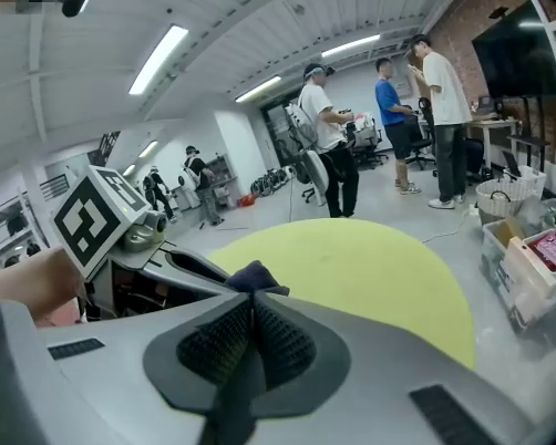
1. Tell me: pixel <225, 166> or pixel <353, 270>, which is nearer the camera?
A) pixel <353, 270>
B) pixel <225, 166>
A
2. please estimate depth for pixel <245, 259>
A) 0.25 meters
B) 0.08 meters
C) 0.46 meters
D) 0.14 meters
C
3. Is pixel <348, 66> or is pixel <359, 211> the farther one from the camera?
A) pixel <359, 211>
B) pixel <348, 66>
B
